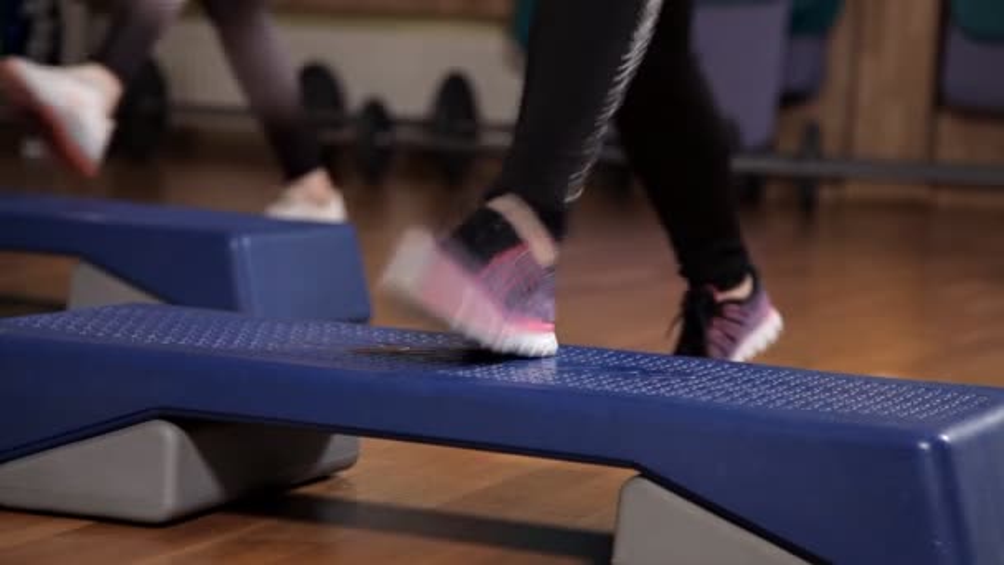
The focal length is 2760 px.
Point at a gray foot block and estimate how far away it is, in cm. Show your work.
Location: (101, 289)
Endpoints: (70, 283), (159, 301)
Span in pixels = √((159 - 70)² + (301 - 283)²) = 91 px
Actual span ≈ 16.3 cm
Distance from the camera = focal length × actual span / span in pixels = 2760 × 16.3 / 91 = 494.4 cm
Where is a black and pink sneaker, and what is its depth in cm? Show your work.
Location: (484, 280)
Endpoints: (395, 251), (554, 303)
Span in pixels = √((554 - 395)² + (303 - 251)²) = 167 px
Actual span ≈ 21.7 cm
Distance from the camera = focal length × actual span / span in pixels = 2760 × 21.7 / 167 = 358.6 cm
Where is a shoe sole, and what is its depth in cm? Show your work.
Location: (459, 303)
Endpoints: (393, 256), (550, 356)
Span in pixels = √((550 - 393)² + (356 - 256)²) = 186 px
Actual span ≈ 24.1 cm
Distance from the camera = focal length × actual span / span in pixels = 2760 × 24.1 / 186 = 357.6 cm
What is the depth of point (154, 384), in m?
3.71
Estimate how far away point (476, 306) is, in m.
3.58
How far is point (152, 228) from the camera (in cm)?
486.8
